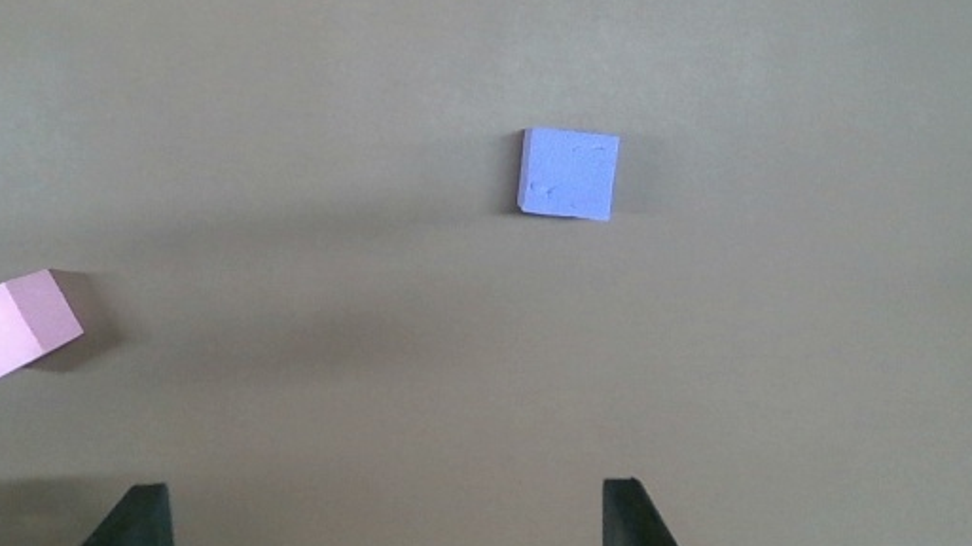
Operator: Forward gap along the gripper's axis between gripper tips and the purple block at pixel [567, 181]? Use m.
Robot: Approximately 0.347 m.
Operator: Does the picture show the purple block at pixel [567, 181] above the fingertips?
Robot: Yes.
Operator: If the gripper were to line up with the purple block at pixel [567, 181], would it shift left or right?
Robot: Right.
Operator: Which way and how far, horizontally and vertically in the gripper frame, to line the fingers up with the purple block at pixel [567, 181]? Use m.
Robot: Right 0.102 m and up 0.049 m.
